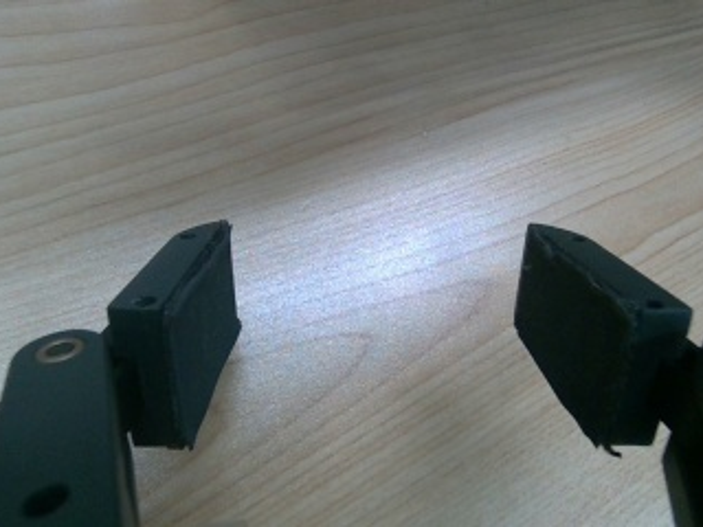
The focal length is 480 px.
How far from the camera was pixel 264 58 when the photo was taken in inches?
6.20

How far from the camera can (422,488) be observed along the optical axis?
109 millimetres

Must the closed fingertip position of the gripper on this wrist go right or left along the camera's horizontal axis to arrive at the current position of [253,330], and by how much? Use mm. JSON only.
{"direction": "left", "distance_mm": 28}

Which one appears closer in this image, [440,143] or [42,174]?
[42,174]

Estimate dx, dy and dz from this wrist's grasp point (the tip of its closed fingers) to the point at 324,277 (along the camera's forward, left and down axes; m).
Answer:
(0.019, 0.011, 0.008)

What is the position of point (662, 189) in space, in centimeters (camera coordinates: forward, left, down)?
(17.0, -11.1, -2.6)

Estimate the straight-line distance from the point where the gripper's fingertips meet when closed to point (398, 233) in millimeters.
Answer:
32

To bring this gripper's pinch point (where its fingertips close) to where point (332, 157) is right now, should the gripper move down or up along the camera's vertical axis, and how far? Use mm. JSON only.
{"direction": "up", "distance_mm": 28}

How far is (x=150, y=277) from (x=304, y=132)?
3.38 inches

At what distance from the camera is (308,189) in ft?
0.454

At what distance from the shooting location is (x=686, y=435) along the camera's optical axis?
0.067 metres

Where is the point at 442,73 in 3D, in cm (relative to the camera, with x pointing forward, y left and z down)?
(17.3, -3.3, -6.9)

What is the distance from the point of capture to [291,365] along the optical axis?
4.52 inches

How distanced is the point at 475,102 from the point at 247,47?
0.081 metres

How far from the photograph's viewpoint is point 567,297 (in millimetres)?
85

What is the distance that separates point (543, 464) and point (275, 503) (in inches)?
2.58

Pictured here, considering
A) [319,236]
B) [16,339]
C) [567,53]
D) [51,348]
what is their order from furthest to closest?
[567,53] > [319,236] > [16,339] > [51,348]

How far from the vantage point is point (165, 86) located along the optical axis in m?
0.144

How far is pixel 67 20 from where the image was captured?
0.482ft

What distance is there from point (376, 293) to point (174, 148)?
7.0 cm

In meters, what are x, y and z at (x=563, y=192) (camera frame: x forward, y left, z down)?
(0.160, -0.071, -0.024)

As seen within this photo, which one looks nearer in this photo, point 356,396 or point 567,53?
point 356,396

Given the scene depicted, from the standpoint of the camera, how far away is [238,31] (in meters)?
0.160

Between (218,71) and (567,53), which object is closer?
(218,71)

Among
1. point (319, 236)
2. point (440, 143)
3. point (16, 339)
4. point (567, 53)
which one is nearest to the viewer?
point (16, 339)

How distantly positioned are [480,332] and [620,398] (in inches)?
2.22

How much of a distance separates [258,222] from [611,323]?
0.089 meters
